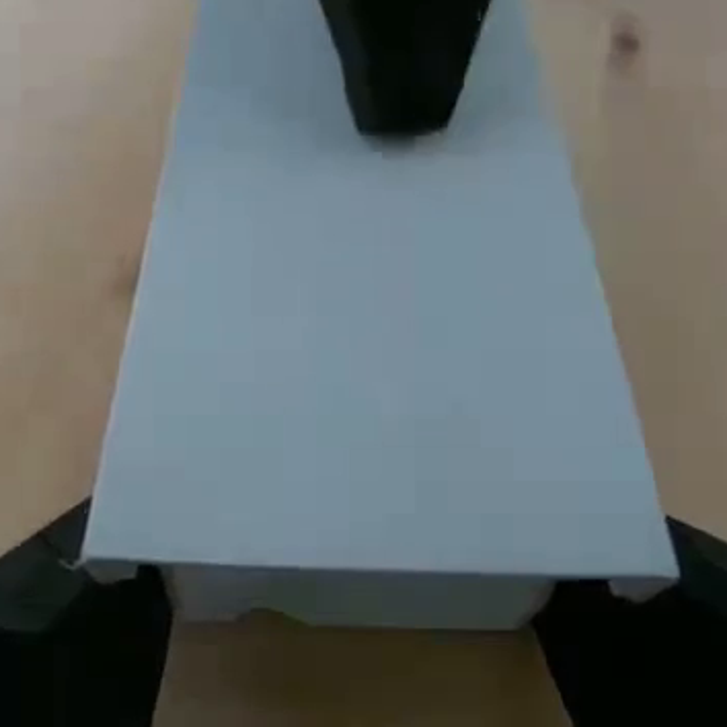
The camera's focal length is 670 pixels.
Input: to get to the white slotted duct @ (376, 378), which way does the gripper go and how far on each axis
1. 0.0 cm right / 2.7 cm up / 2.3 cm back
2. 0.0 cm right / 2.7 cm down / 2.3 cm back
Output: 1
